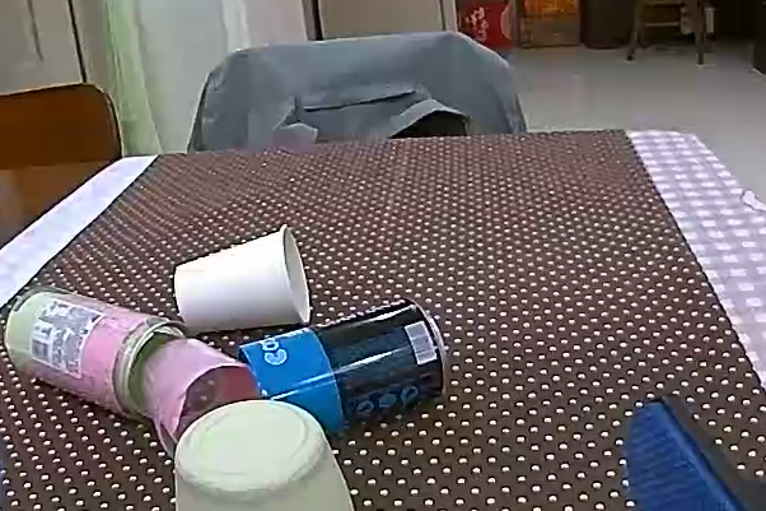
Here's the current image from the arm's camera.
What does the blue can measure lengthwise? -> Somewhere around 0.104 m.
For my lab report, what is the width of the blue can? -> roughly 0.059 m
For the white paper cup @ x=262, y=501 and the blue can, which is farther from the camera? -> The blue can is the farther one.
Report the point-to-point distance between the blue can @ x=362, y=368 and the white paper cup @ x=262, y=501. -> Around 0.161 m.
